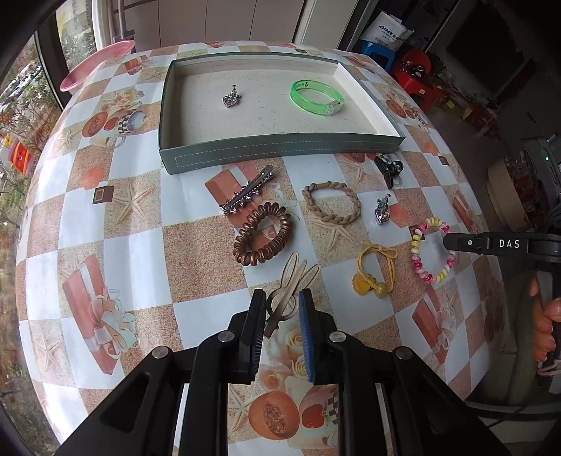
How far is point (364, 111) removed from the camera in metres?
0.282

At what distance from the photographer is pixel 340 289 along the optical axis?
0.183 m

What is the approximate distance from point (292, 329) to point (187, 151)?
0.174 metres

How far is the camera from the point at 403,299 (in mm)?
193

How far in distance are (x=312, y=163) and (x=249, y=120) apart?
91 millimetres

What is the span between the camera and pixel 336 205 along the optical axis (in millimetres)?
211

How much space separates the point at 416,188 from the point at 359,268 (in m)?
0.167

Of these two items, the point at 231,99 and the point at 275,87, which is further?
the point at 275,87

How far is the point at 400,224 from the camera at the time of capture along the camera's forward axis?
0.223 meters

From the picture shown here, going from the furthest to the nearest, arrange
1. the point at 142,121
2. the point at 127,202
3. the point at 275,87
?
the point at 275,87 → the point at 142,121 → the point at 127,202

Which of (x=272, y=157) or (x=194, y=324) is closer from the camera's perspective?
(x=194, y=324)

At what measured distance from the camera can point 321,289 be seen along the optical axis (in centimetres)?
18.0

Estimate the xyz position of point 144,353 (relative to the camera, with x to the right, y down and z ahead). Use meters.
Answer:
(-0.110, 0.091, 0.129)

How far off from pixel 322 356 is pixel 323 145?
208 mm

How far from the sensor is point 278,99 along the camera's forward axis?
0.247m

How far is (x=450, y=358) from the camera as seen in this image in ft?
0.590

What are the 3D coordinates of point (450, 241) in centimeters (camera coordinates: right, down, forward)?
(18.0, 0.2, 18.2)

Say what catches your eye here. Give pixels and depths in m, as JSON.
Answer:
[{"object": "green tray", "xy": [281, 151], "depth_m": 0.207}, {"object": "rabbit-shaped hair clip", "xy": [293, 284], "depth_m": 0.128}]
